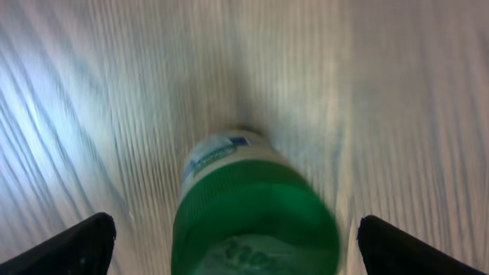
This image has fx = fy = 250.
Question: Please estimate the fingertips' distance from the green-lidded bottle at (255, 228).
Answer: The fingertips are 7 millimeters from the green-lidded bottle at (255, 228).

